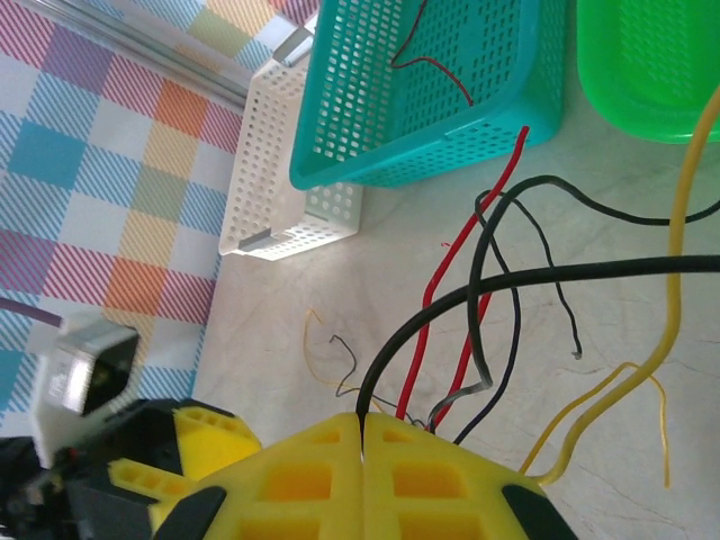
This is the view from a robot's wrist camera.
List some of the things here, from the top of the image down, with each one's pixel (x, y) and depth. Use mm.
1. green plastic basket: [650, 69], 241 mm
2. teal plastic basket: [363, 120], 479 mm
3. white plastic basket: [267, 217], 648 mm
4. thin yellow wire: [539, 444], 295 mm

